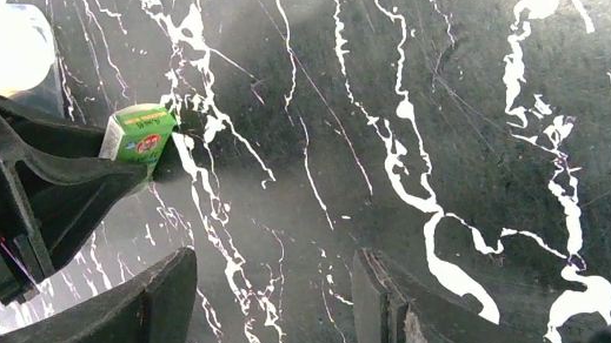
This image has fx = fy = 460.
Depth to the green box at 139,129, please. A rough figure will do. 10 inches
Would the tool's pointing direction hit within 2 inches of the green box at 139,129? no
